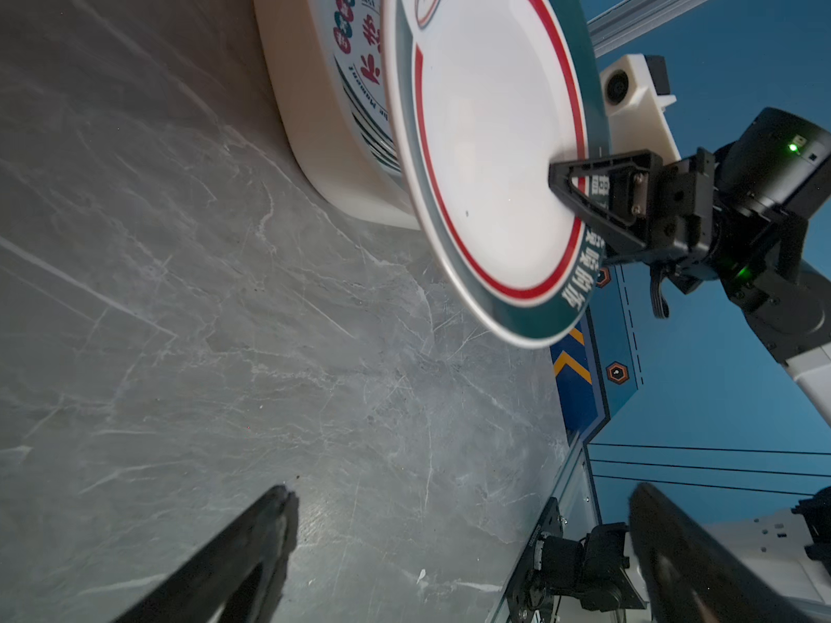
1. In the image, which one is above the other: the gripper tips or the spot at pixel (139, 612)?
The gripper tips.
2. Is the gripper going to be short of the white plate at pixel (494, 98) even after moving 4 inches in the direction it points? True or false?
True.
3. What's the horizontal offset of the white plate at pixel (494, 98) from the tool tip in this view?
Right: 0.8 inches.
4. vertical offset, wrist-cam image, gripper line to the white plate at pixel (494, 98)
Up: 3.8 inches.
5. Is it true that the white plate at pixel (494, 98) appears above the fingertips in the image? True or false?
True.
